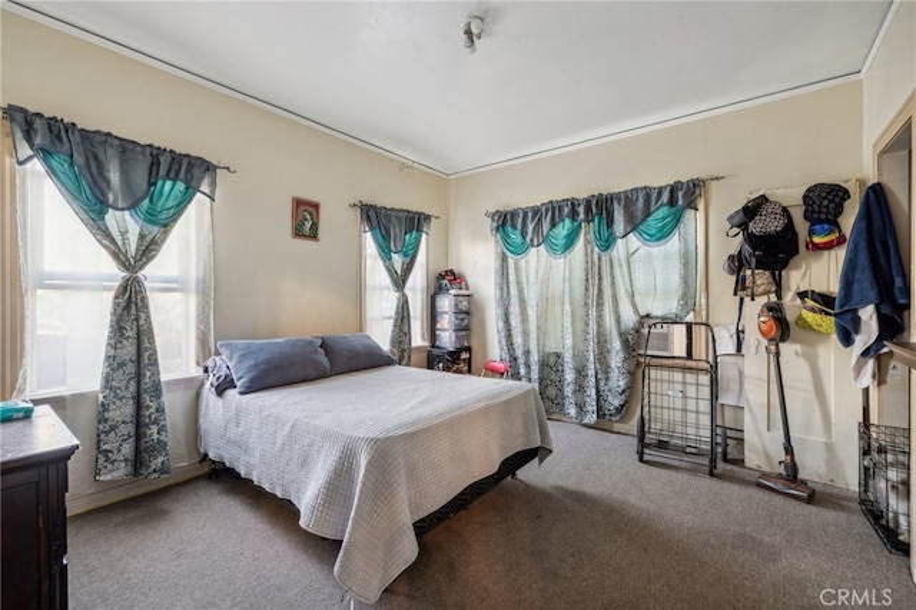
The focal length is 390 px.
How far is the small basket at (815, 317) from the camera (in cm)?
268.2
